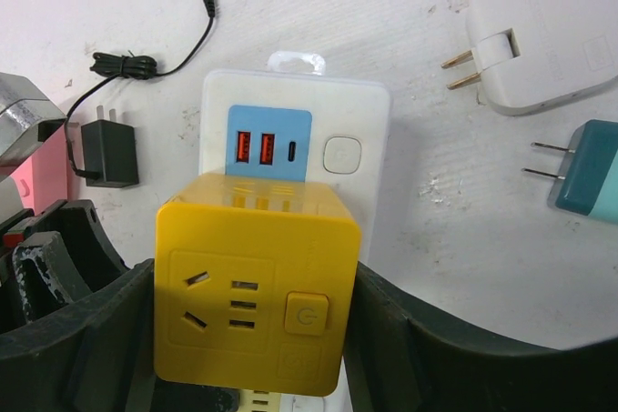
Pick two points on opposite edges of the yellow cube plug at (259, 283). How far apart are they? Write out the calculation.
True size ≈ 5.4 cm
Endpoints: (155, 274), (350, 292)
Size in the image = √((350 - 155)² + (292 - 274)²) = 196 px
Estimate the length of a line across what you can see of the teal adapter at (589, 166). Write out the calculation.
True size ≈ 4.1 cm
Endpoints: (582, 214), (596, 120)
Size in the image = √((596 - 582)² + (214 - 120)²) = 95 px
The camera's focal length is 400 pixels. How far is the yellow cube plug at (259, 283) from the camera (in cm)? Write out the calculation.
Distance = focal length × true size / size in the image = 400 × 5.4 / 196 = 11.0 cm
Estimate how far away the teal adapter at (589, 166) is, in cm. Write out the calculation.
Distance = focal length × true size / size in the image = 400 × 4.1 / 95 = 17.3 cm
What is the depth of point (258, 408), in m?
0.19
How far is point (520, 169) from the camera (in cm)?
20.2
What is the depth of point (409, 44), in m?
0.23
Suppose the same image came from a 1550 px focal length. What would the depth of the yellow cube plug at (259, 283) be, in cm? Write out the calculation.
Distance = focal length × true size / size in the image = 1550 × 5.4 / 196 = 42.7 cm
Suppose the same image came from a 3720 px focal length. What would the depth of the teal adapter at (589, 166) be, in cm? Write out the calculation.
Distance = focal length × true size / size in the image = 3720 × 4.1 / 95 = 160.5 cm
